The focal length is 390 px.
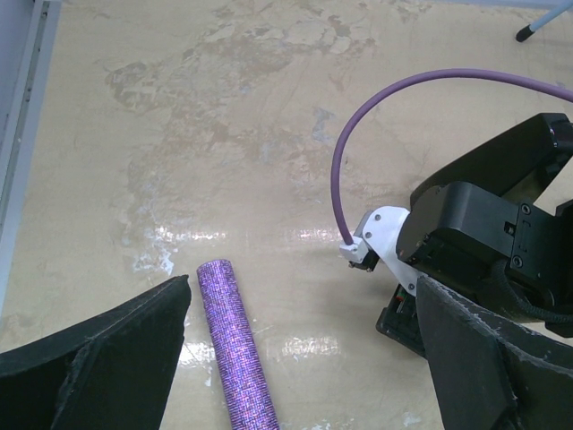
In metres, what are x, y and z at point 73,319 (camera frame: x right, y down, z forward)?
(-0.213, 0.105, 0.405)

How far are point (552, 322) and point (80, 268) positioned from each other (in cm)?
43.0

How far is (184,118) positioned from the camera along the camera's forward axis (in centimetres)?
51.0

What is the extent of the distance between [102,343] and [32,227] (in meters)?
0.420

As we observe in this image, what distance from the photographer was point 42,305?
409mm

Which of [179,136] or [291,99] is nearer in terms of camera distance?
[179,136]

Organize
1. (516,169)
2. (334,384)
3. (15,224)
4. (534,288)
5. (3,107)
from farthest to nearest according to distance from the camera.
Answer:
(3,107) → (15,224) → (334,384) → (516,169) → (534,288)

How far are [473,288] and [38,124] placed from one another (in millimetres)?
512

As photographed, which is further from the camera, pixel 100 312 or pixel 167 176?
pixel 167 176

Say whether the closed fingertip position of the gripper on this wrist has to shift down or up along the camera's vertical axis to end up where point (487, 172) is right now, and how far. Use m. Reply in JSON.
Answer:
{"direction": "up", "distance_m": 0.068}

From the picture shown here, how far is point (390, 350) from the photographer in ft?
1.356

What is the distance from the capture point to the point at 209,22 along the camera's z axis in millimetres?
580

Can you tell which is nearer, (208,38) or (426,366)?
(426,366)

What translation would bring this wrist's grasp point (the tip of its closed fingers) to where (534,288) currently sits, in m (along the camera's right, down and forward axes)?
(0.139, 0.017, 0.064)

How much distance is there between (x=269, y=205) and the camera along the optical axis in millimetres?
471

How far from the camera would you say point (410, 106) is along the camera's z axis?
551 mm

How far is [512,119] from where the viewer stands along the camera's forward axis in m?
0.559

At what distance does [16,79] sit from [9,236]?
9.09 inches

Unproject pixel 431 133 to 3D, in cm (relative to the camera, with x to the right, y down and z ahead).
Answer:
(20.9, -11.8, 53.6)

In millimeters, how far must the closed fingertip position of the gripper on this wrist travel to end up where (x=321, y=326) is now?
290

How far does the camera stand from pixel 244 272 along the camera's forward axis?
1.433 ft

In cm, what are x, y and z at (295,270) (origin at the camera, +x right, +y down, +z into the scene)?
(1.1, 6.3, 44.1)

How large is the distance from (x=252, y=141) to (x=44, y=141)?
0.799ft

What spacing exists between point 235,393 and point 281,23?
0.517 metres

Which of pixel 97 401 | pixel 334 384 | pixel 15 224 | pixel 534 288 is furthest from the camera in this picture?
pixel 15 224

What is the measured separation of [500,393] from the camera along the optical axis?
74 mm

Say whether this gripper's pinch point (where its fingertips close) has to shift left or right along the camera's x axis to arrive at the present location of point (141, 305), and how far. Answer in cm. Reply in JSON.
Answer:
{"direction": "left", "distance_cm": 4.6}
